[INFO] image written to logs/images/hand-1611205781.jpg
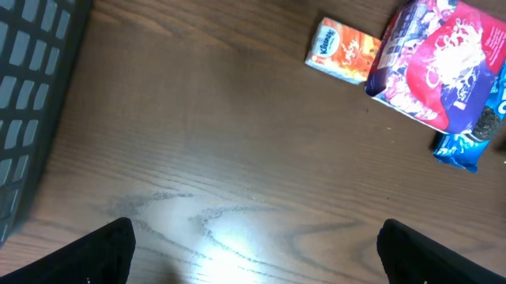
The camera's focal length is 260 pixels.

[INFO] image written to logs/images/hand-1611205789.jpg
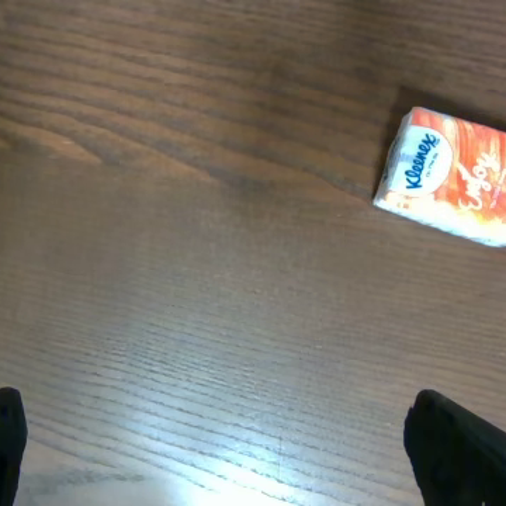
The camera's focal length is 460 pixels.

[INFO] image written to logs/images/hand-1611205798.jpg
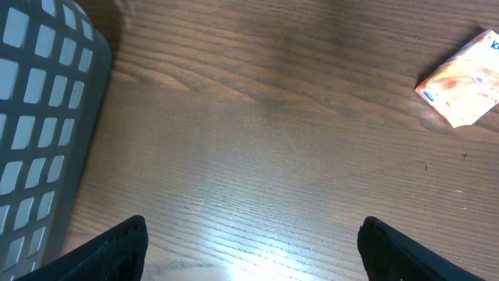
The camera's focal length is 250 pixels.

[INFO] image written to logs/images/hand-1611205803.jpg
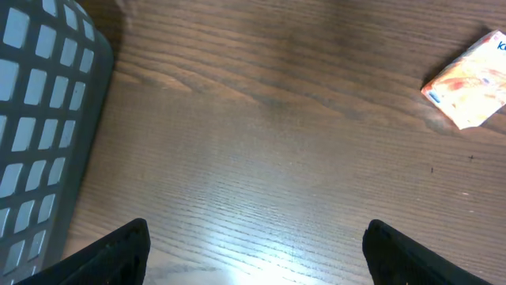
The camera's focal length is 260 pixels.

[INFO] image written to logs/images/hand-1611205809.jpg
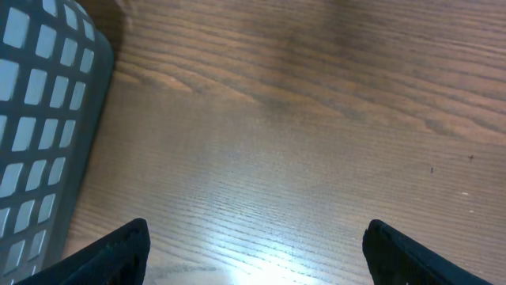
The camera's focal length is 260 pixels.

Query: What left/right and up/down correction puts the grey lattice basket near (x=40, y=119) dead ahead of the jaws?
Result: Translate 17.1 centimetres to the left and 0.1 centimetres up.
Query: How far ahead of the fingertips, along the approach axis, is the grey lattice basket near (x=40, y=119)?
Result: Close to 11.8 centimetres.
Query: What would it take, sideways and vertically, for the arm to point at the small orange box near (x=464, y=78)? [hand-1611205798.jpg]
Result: That's 19.2 centimetres to the right and 2.4 centimetres up.
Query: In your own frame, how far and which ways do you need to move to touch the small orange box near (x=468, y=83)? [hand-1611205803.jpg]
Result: Travel 19.1 centimetres to the right, 2.0 centimetres up and 15.7 centimetres forward.
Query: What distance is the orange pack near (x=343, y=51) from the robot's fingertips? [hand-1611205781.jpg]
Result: It's 26.3 centimetres.
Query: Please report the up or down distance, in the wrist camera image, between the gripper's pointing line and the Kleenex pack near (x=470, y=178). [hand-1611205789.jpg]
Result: Approximately 0.6 centimetres up.
